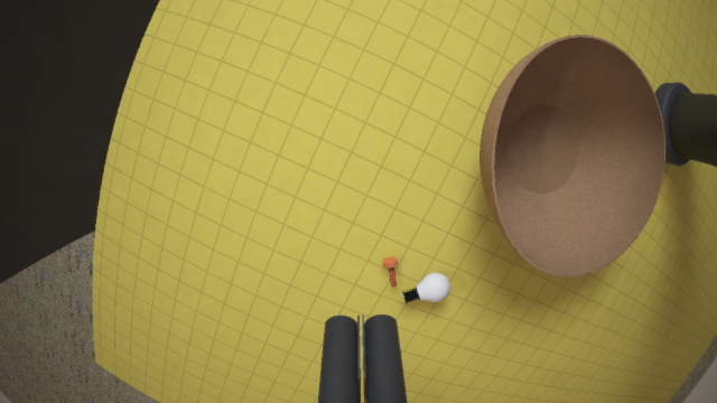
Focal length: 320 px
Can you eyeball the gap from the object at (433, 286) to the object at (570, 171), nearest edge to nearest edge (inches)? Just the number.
2.4

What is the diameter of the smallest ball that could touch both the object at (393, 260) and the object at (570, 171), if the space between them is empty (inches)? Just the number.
3.2

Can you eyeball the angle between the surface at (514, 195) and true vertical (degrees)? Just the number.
55

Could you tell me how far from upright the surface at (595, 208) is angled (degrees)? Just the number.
40

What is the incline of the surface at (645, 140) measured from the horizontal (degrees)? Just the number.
78

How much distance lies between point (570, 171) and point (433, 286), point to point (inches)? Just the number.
6.1

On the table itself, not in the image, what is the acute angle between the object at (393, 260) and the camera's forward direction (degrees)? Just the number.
7

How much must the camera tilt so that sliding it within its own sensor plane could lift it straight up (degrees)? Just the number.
76

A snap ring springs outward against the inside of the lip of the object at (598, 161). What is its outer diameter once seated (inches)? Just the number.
6.3

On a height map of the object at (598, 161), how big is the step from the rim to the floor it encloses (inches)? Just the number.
2.6

